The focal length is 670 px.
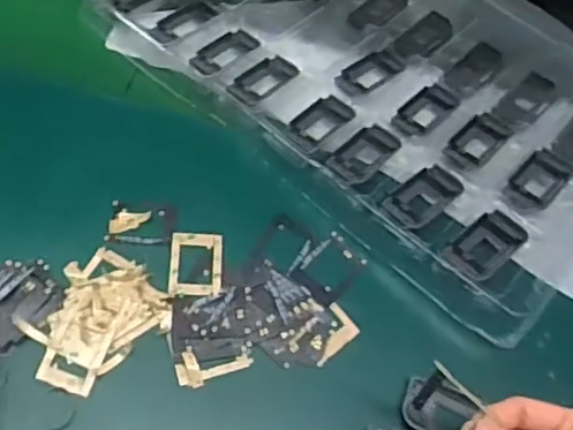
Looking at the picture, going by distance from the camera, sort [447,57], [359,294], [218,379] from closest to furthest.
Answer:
1. [218,379]
2. [359,294]
3. [447,57]

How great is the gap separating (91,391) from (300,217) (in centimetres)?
21.8

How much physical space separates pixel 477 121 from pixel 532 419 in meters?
0.291

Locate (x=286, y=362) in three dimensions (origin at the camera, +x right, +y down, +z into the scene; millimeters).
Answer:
(-2, 104, 502)

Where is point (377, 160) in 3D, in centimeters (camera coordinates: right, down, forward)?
(7.8, -4.9, 59.3)

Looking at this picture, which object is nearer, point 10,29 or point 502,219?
point 502,219

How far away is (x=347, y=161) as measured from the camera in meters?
0.589

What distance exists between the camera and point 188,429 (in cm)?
46.9

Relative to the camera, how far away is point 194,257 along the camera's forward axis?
1.743 feet

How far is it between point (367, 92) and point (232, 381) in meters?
0.302

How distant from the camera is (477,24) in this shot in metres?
0.709

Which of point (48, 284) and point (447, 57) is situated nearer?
point (48, 284)

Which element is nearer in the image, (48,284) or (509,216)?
(48,284)

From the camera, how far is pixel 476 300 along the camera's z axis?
516mm

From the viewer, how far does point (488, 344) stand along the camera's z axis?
0.531 m

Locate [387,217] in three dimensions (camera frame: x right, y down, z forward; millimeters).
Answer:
(79, 0, 550)

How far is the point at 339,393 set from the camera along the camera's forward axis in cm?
50.1

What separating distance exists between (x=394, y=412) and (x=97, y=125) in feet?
1.167

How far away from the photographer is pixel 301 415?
486 mm

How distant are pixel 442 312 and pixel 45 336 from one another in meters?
0.295

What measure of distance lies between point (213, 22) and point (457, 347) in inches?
14.85

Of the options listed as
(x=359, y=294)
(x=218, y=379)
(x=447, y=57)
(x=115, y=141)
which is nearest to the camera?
(x=218, y=379)

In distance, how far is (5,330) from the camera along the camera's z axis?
47.4 cm
